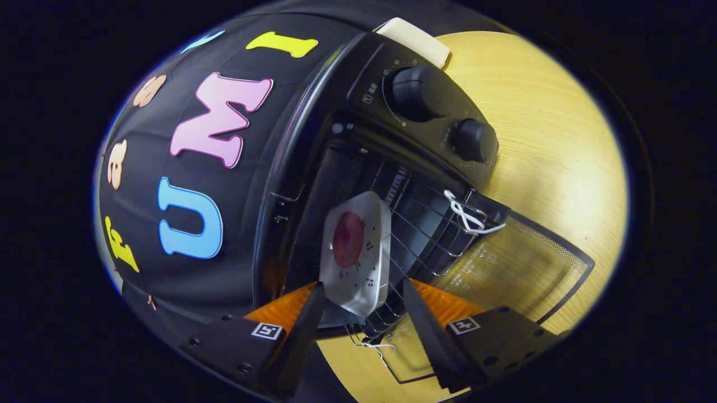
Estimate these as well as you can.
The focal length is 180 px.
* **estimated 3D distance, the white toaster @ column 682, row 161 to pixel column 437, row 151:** White toaster not visible.
